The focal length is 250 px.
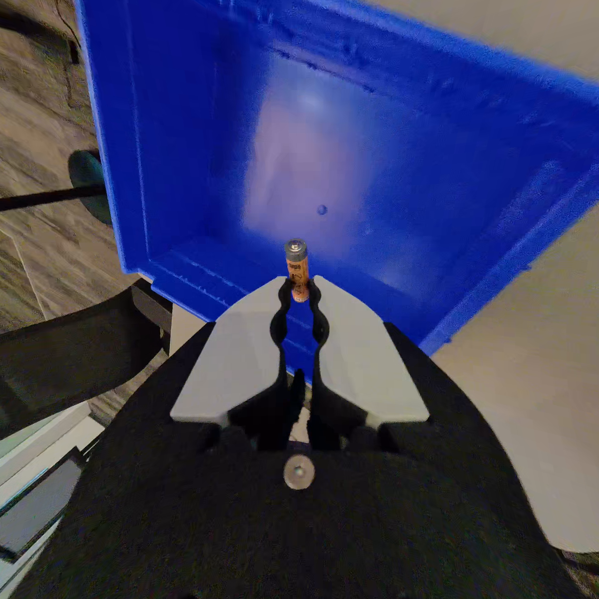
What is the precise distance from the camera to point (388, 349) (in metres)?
0.081

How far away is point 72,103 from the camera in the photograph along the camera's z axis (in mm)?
1217

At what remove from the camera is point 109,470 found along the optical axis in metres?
0.053

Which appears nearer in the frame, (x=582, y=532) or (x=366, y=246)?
(x=366, y=246)

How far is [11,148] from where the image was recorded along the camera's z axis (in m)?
1.572

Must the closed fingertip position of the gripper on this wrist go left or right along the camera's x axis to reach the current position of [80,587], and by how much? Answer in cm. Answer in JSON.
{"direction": "left", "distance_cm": 3.3}

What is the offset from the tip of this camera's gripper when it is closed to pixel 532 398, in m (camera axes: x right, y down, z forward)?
(0.233, 0.110, 0.109)

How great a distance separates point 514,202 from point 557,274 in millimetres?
70

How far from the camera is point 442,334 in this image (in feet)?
0.665

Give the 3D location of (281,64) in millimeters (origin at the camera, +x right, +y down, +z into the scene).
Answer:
(-14, -181, 194)

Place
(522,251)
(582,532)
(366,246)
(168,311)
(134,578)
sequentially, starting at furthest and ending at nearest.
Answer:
1. (168,311)
2. (582,532)
3. (366,246)
4. (522,251)
5. (134,578)

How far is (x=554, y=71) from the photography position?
84mm

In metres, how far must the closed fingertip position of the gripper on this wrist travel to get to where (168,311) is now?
0.642

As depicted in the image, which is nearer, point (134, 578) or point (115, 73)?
point (134, 578)

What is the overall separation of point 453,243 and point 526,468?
29.5 centimetres

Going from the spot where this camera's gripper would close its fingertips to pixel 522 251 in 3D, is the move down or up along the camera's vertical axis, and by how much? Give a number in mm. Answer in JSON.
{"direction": "up", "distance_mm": 19}

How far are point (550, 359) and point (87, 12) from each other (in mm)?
410

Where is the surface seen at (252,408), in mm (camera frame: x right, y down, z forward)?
(-12, 29, 66)

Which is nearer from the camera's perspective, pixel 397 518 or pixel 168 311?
pixel 397 518

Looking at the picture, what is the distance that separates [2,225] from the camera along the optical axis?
2125mm

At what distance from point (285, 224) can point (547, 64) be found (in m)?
0.206

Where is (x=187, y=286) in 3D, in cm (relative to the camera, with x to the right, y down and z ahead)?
(-11.3, -1.3, 25.4)

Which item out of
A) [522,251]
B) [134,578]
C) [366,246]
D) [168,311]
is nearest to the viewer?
[134,578]

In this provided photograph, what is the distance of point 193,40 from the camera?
0.182 meters

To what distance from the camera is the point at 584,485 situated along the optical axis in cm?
27.8

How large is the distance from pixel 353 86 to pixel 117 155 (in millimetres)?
180

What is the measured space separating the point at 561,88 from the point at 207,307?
25.2 cm
